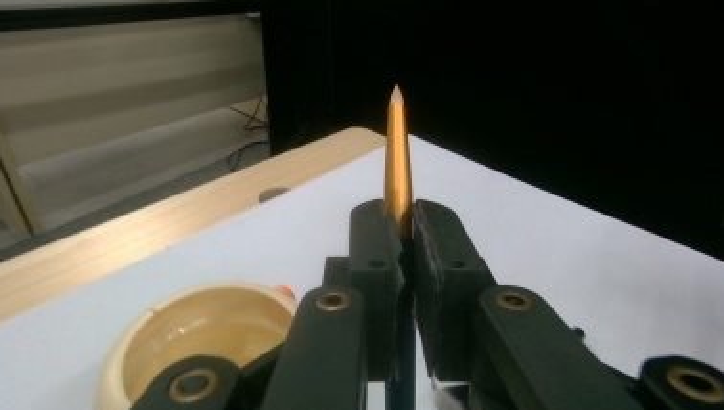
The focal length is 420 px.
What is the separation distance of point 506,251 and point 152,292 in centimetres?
33.6

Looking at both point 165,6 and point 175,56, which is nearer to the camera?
point 165,6

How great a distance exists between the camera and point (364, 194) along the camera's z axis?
49.7 centimetres

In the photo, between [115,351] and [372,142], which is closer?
[115,351]

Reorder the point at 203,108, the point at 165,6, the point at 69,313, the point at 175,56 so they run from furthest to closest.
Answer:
the point at 203,108 → the point at 175,56 → the point at 165,6 → the point at 69,313

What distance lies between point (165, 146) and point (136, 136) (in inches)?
4.86

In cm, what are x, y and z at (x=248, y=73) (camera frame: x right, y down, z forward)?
(-49.4, -57.0, 180.5)

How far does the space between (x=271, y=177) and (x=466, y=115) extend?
77.7cm

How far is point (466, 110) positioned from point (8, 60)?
4.105 ft

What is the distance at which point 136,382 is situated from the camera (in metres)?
0.176

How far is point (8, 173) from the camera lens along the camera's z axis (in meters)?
1.212

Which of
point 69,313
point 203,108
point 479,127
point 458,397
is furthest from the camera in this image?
point 203,108

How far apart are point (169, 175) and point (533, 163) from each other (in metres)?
1.435

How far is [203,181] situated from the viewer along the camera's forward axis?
177.1 centimetres

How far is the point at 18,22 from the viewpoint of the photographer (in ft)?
2.562

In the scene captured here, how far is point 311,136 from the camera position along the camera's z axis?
1.605 m

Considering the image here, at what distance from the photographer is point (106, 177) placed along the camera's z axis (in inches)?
62.30

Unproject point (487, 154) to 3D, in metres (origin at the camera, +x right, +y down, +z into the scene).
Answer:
(0.350, -0.142, 1.161)

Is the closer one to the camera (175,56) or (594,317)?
(594,317)

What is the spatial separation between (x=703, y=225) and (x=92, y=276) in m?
1.098

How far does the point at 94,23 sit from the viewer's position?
886 mm

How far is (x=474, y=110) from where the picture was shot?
114.1 centimetres

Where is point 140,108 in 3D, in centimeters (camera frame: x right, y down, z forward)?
(-78.4, -34.4, 146.8)
